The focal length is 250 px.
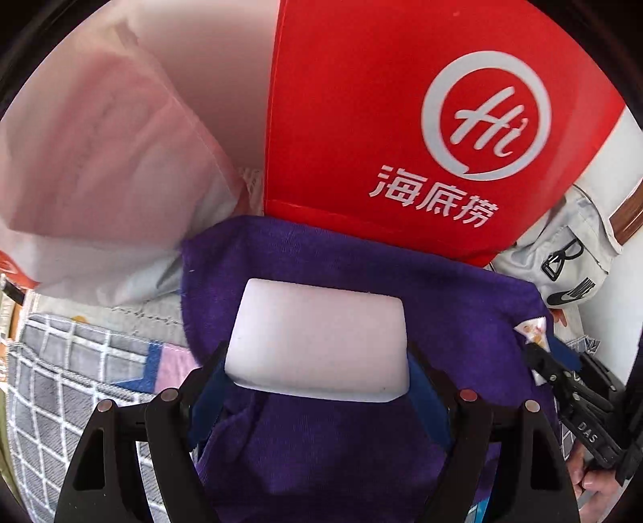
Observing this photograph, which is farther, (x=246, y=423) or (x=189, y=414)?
(x=246, y=423)

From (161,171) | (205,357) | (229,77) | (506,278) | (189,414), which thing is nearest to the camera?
(189,414)

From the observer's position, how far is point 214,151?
0.129 m

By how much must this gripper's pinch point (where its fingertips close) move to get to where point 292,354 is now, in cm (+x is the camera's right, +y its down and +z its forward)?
(-1.0, -0.5, -3.4)

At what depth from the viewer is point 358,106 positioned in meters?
0.095

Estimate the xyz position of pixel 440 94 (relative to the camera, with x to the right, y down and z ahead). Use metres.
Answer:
(0.057, -0.086, 0.080)

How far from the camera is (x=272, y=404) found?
0.144m

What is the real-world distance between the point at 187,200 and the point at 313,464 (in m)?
0.182

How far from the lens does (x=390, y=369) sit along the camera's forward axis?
0.318 feet

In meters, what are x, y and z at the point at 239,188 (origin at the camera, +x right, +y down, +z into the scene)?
(-0.058, -0.068, 0.170)

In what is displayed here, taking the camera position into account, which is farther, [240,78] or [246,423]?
[240,78]

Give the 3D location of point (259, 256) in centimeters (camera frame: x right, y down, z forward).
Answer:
(-3.8, -1.5, 16.0)

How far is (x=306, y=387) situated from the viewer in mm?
91

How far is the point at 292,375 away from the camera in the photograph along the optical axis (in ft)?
0.301

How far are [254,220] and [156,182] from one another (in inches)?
3.06

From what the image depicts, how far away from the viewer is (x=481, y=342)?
19.8cm

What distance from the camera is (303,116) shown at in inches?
4.07

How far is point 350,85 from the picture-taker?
0.085 m

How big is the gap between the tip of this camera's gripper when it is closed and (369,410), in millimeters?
72

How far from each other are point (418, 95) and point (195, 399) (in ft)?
0.497

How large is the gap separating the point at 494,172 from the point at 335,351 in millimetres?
141

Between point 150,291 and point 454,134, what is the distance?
205 millimetres

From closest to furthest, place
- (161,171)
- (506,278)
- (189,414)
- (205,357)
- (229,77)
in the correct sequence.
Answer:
(189,414), (161,171), (205,357), (229,77), (506,278)

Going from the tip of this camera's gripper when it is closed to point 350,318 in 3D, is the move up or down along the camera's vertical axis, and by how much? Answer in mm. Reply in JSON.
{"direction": "up", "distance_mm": 18}

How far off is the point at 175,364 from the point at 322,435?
0.112 metres

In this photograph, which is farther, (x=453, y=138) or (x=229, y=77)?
(x=229, y=77)

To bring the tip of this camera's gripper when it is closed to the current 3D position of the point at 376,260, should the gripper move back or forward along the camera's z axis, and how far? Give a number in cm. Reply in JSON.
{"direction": "forward", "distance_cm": 5.2}
